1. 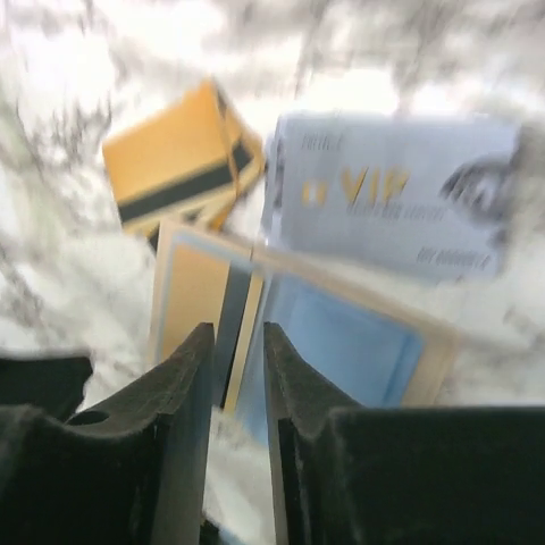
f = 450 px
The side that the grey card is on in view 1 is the right.
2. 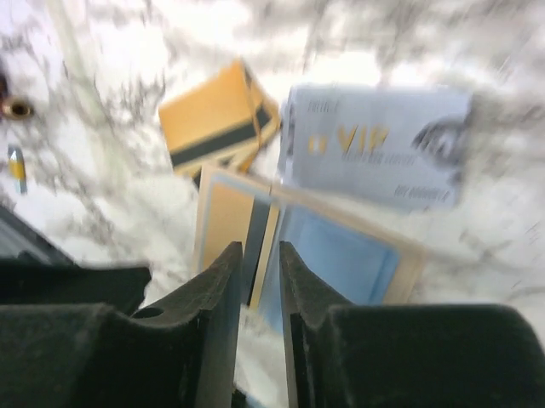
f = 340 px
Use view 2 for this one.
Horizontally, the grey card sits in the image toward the right.
